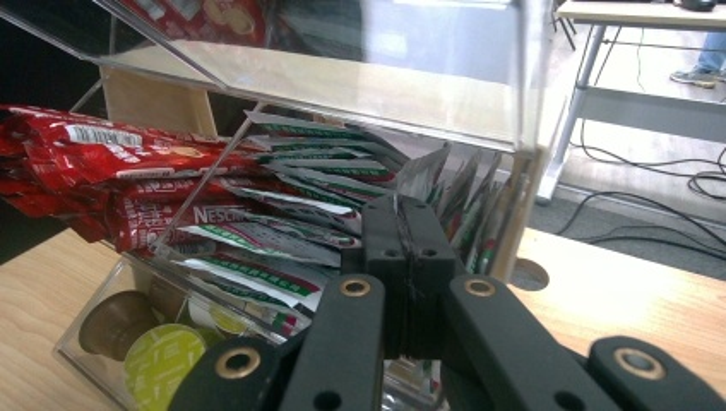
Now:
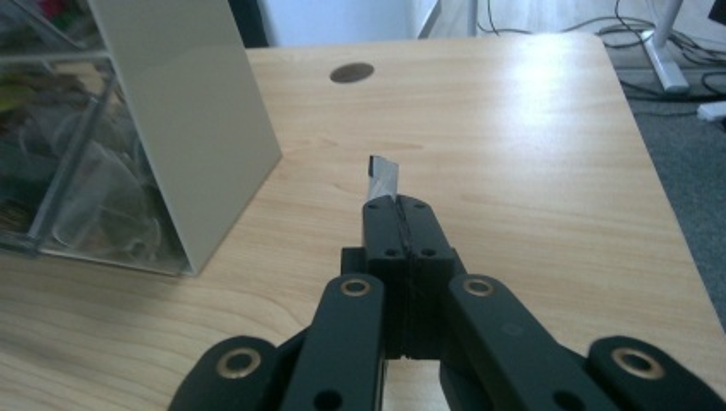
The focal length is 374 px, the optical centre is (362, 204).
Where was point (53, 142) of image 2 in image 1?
hidden
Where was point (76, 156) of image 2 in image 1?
out of view
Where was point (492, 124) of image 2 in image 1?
out of view
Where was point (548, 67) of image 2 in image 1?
out of view
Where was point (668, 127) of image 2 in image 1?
out of view
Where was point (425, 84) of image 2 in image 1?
[614, 325]
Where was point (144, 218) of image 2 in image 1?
out of view
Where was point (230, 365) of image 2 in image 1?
on the gripper
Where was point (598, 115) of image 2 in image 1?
out of view
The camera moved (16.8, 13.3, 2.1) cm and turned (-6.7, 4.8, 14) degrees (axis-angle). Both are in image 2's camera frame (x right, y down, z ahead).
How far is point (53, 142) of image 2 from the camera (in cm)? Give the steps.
Same point in image 1: hidden, so can't triangulate
Estimated depth ≈ 22.3 cm
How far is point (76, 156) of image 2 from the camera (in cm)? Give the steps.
Same point in image 1: out of view, so can't triangulate
Estimated depth ≈ 16.3 cm
